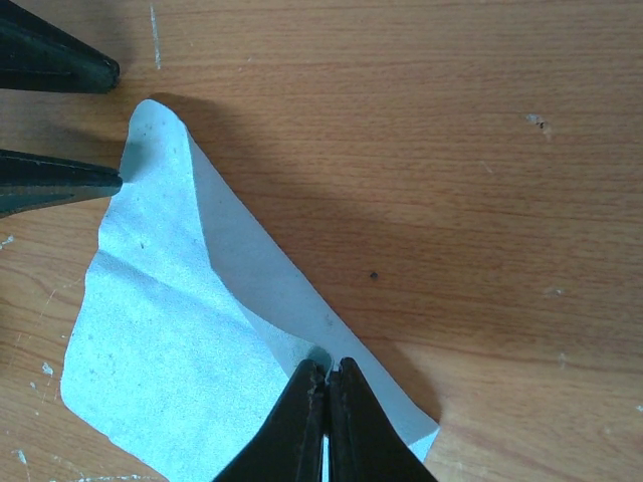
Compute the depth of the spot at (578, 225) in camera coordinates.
It's roughly 10.5 centimetres from the lens.

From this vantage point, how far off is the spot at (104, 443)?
Roughly 16.1 centimetres from the viewpoint.

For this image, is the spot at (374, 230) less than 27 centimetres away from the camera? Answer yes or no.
yes

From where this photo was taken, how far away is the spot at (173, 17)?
It's about 14.0 centimetres away.

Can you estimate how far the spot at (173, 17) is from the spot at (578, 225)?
Looks like 14.8 centimetres.

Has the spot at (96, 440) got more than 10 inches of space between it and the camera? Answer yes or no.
no

